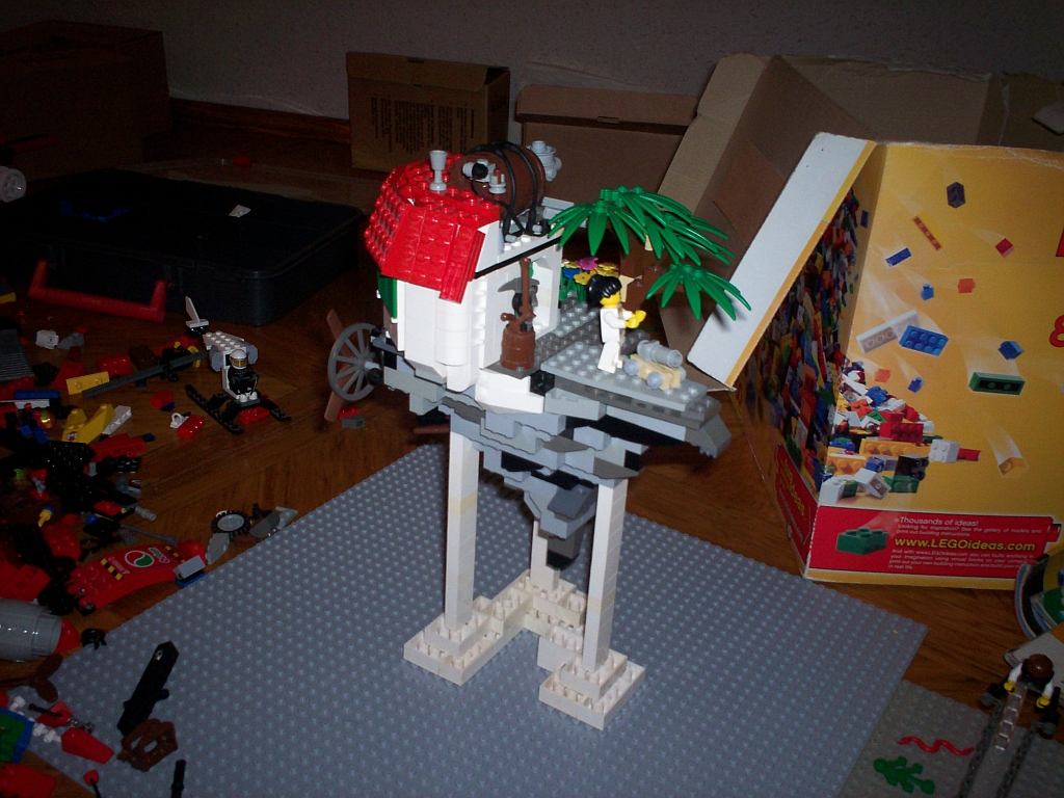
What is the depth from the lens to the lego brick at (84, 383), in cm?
90.1
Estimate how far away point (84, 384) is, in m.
0.896
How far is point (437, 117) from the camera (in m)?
1.531
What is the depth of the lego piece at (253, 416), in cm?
87.6
